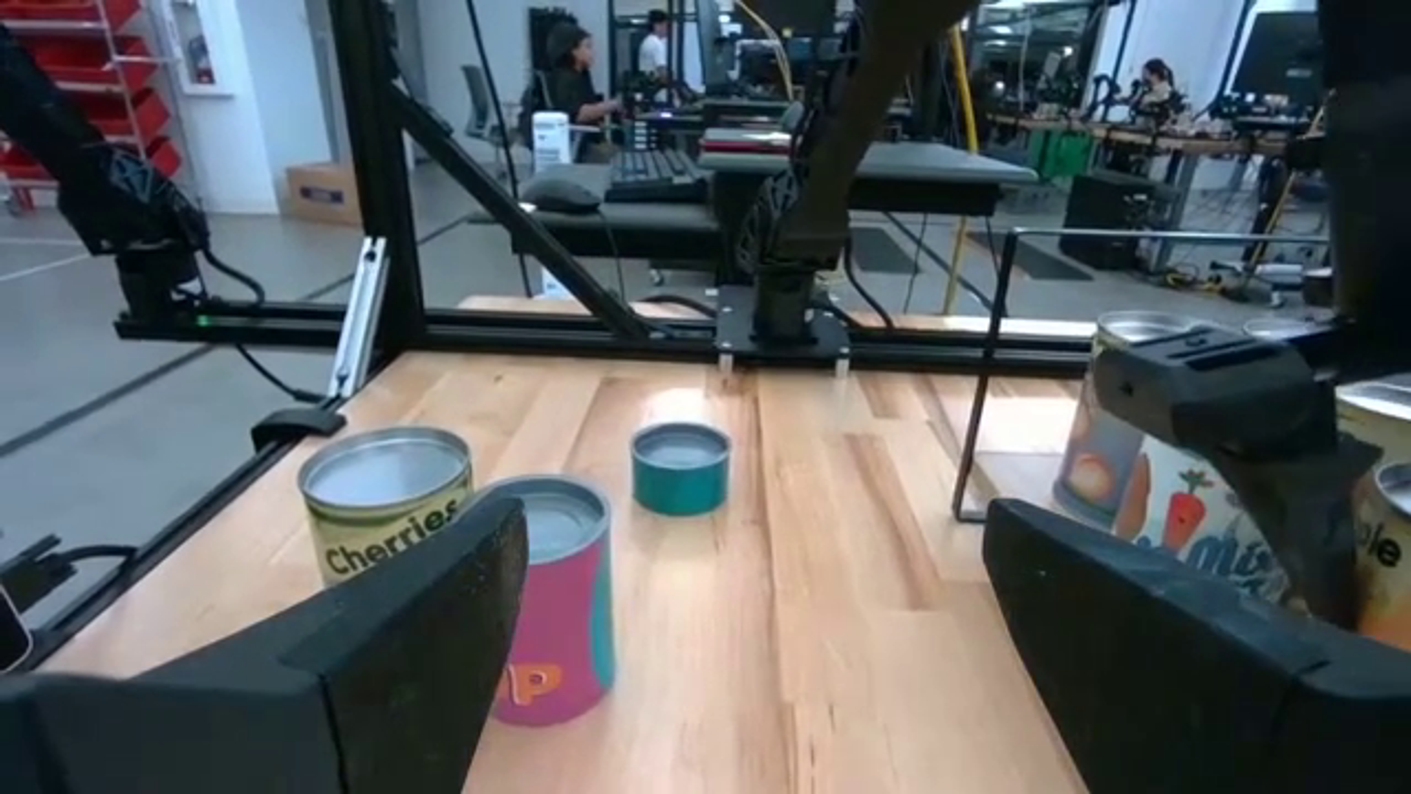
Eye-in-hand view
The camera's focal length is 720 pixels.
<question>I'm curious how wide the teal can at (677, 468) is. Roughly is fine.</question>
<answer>6 cm</answer>
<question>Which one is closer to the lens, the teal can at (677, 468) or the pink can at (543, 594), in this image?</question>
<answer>the pink can</answer>
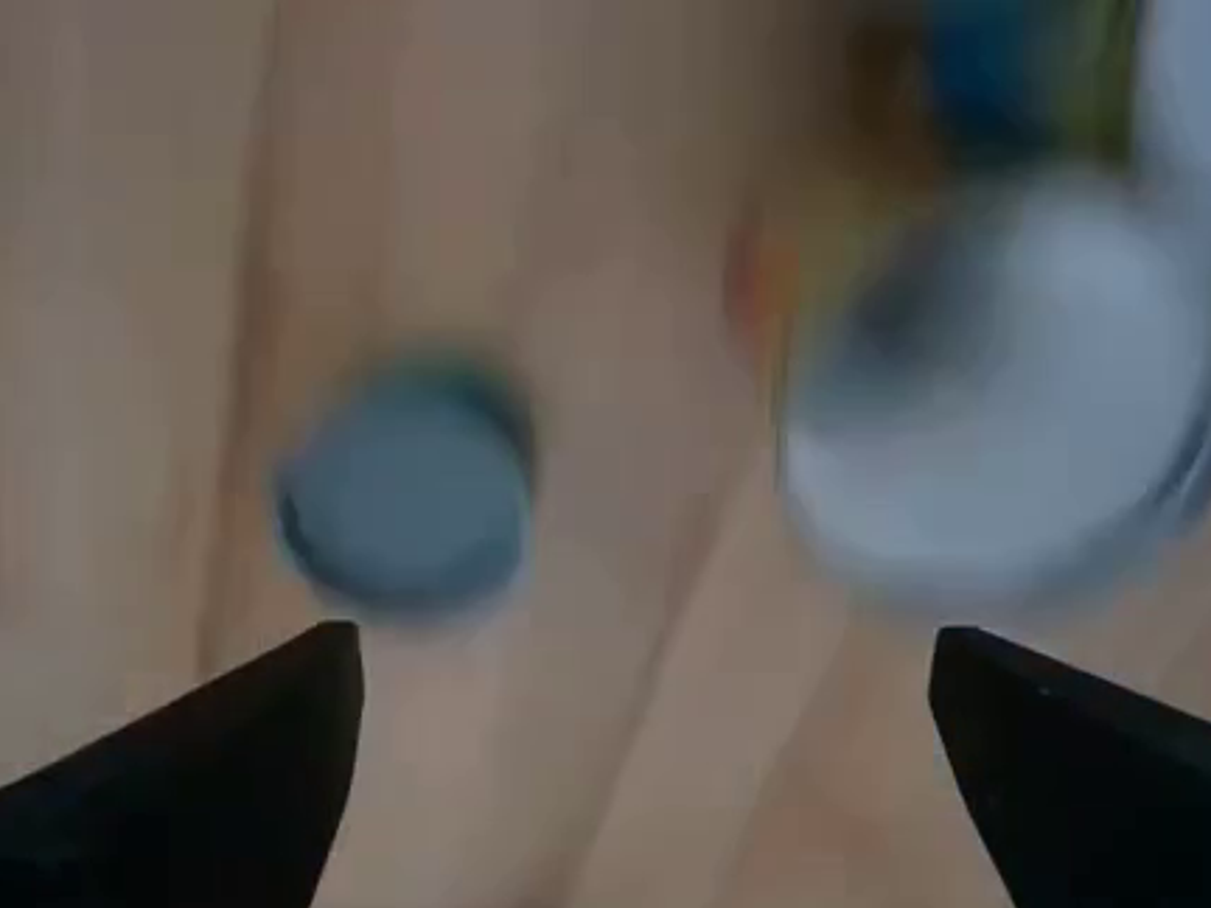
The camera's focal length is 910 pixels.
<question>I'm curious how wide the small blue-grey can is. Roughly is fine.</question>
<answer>6 cm</answer>
